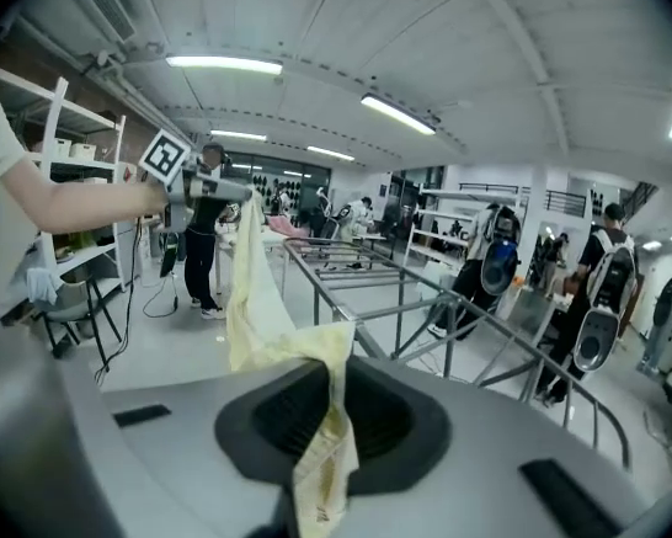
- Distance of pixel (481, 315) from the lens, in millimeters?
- 463 millimeters or so.
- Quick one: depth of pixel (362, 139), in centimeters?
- The camera is 378.3 centimeters from pixel (362, 139).
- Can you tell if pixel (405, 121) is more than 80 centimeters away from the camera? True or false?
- True
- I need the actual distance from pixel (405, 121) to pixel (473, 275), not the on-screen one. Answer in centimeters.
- About 216.9 centimeters.
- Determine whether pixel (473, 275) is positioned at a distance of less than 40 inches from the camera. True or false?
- False
